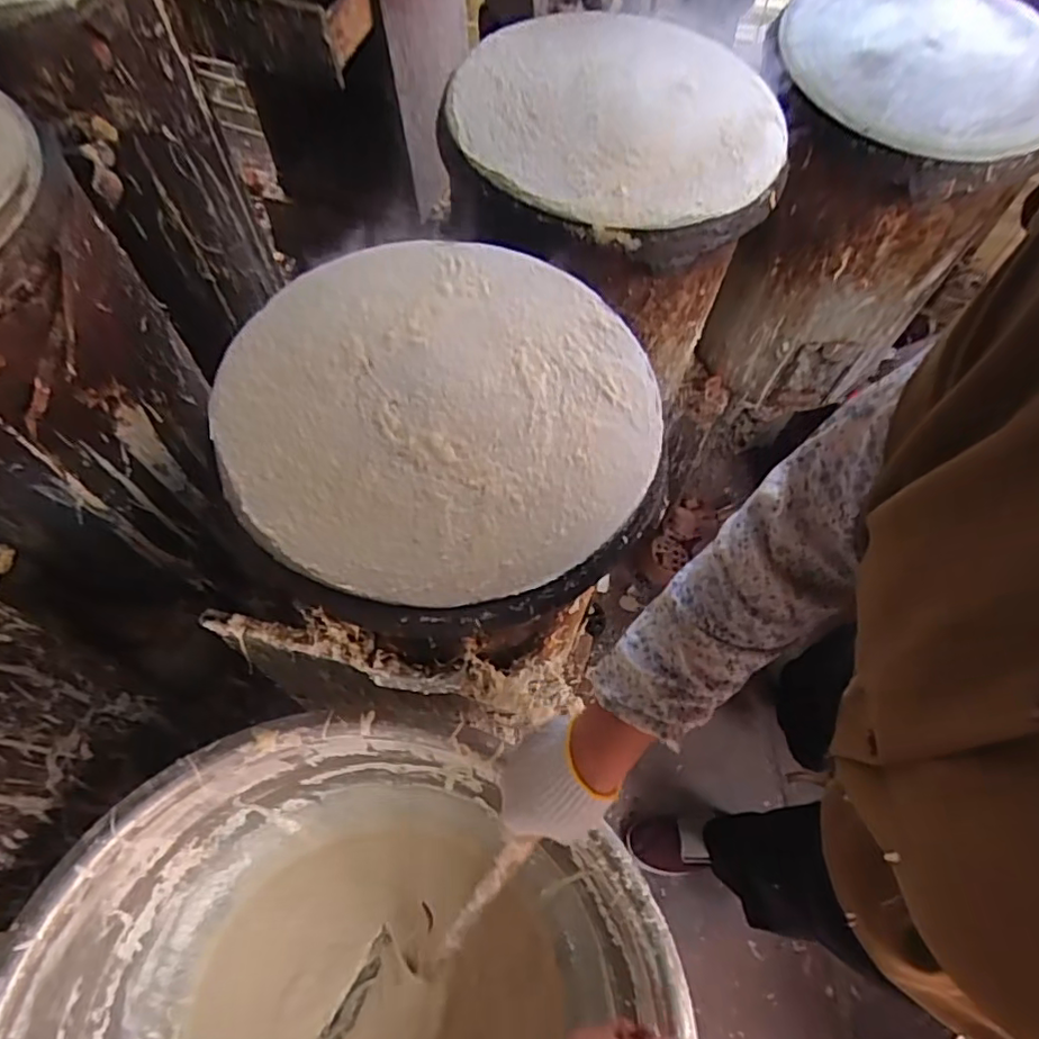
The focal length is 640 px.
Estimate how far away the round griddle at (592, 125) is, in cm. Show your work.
Edges: (439, 140), (787, 140)
Physical size ~ 38.9 cm
Size in the image = 787 - 439 = 348 px
Distance from the camera = focal length * physical size / size in the image = 640 * 38.9 / 348 = 71.5 cm
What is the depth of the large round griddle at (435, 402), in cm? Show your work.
Edges: (210, 426), (662, 426)
Physical size ~ 39.0 cm
Size in the image = 662 - 210 = 452 px
Distance from the camera = focal length * physical size / size in the image = 640 * 39.0 / 452 = 55.2 cm
